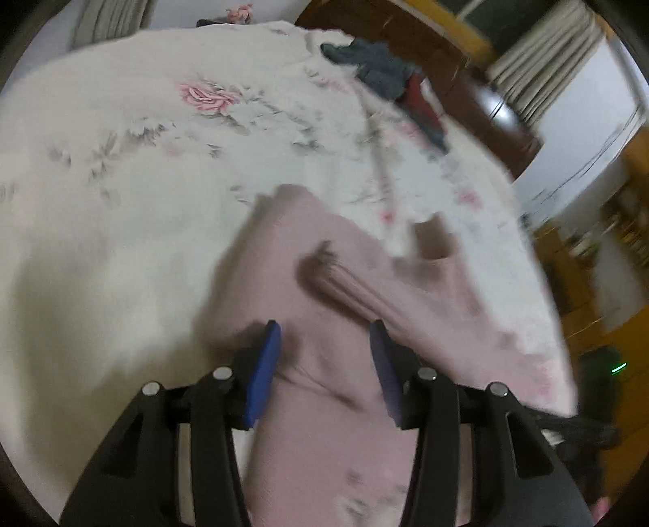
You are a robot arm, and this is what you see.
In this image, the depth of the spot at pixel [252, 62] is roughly 39.5 centimeters.
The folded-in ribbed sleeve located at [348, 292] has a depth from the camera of 15.0 centimeters.
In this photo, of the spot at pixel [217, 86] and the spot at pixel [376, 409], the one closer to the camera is the spot at pixel [376, 409].
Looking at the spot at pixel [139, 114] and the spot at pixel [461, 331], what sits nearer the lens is the spot at pixel [139, 114].
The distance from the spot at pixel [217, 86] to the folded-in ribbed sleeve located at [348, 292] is 37.4 centimeters.
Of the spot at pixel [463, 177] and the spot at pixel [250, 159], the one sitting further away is the spot at pixel [463, 177].
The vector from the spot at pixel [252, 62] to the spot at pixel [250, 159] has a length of 38.3 centimeters.
